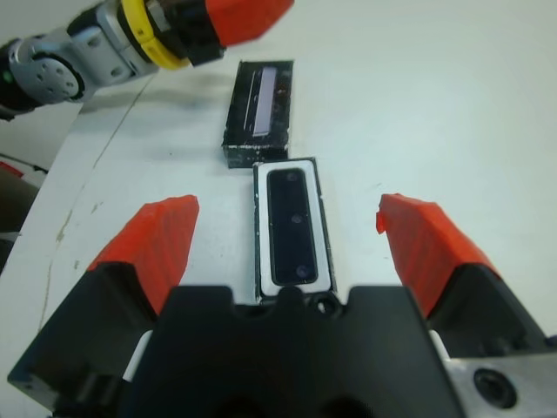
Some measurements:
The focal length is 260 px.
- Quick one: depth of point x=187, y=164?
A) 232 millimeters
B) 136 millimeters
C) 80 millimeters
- A
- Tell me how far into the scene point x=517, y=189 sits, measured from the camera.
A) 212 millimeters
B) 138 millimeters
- A
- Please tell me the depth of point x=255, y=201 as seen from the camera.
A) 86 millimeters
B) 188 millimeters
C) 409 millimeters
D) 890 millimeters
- B
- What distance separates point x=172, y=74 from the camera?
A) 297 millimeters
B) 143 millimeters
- A
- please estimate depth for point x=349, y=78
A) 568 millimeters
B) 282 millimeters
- B
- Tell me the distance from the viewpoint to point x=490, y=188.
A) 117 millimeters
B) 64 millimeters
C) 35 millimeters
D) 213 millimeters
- D
